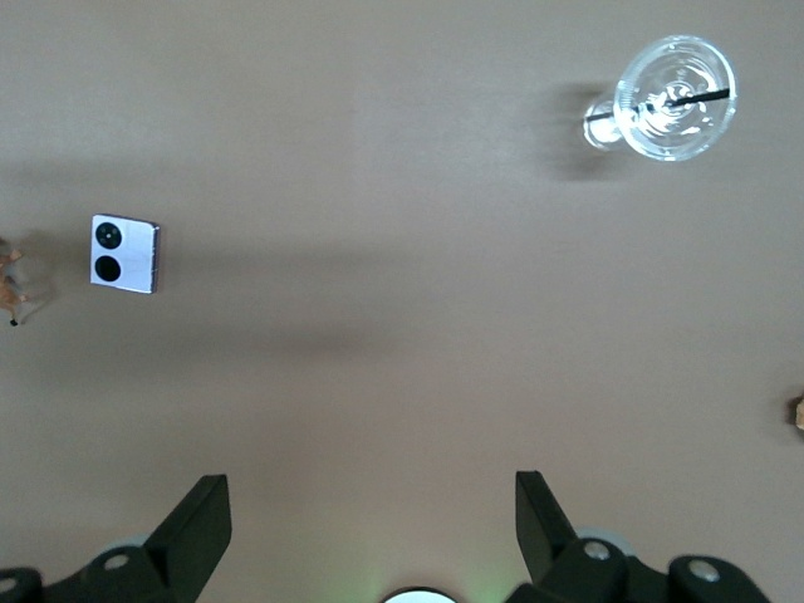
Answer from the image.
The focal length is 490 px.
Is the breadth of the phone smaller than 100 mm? Yes.
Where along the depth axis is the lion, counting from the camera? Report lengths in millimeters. 596 mm.
